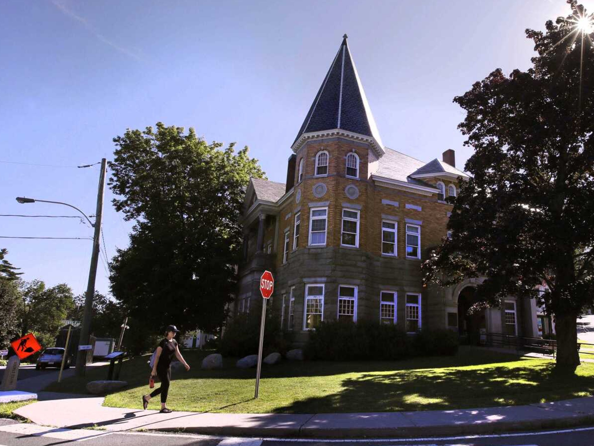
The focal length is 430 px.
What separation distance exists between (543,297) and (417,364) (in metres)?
6.11

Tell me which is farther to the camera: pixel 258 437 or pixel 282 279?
pixel 282 279

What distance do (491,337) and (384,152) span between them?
12851 mm

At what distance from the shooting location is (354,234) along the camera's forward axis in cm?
2316

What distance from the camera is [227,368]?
1733 cm

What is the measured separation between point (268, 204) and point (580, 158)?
18.8 meters

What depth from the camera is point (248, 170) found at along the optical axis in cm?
3817

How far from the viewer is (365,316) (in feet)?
72.8

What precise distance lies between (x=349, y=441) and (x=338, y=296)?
15.2 meters

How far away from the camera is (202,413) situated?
9150 mm

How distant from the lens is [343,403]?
9522 millimetres

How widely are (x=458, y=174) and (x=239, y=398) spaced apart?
76.7 feet

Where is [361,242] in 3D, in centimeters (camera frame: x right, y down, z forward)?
(356, 105, 2319)

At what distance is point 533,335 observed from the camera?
2589 cm

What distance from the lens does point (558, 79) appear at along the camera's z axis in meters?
15.3

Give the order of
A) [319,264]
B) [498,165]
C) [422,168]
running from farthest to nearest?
[422,168] > [319,264] > [498,165]

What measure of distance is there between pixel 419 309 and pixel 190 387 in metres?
15.3

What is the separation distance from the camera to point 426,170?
91.5 feet

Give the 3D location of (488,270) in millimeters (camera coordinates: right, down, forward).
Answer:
(6820, 1696, 14856)

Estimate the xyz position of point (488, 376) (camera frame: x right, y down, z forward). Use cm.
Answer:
(629, 502, 1365)

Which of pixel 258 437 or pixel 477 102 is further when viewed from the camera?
pixel 477 102

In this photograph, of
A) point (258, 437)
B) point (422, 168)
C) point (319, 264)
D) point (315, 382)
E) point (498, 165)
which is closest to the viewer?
point (258, 437)

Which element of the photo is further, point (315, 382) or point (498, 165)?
point (498, 165)
